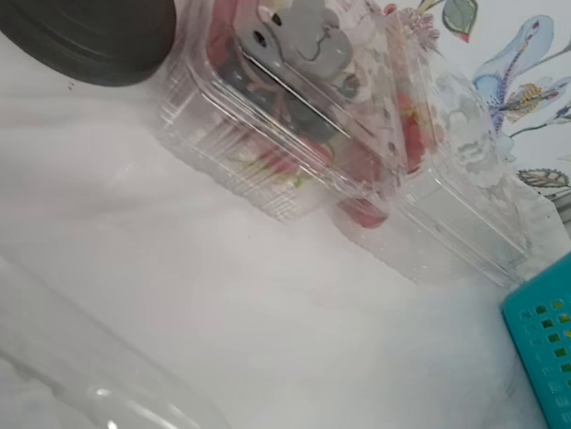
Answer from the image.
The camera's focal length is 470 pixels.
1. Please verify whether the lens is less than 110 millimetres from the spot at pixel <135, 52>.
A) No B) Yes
A) No
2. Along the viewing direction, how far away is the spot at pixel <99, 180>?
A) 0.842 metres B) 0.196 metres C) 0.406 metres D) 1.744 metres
B) 0.196 metres
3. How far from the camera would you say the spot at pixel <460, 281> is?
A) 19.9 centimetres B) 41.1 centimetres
B) 41.1 centimetres
